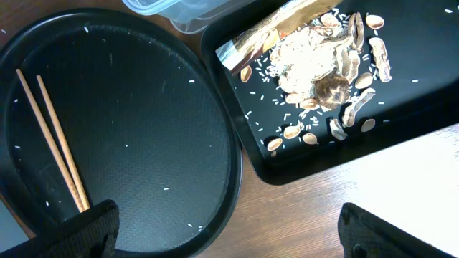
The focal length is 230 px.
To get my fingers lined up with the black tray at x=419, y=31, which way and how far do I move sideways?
19.7 cm right

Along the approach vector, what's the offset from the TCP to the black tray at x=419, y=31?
about 18.8 cm

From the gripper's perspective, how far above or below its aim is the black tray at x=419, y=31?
6.4 cm up

